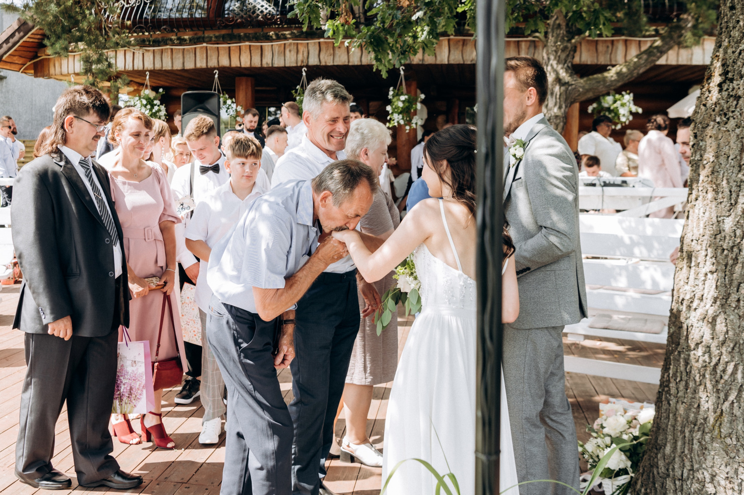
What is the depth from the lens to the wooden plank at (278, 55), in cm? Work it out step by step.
Opposite edges: (277, 42), (277, 66)
Actual size across the view ≈ 39.1 cm
Apparent size = 66 - 42 = 24 px
Focal length ≈ 570 px
Depth = focal length × actual size / apparent size = 570 × 39.1 / 24 = 928.6 cm
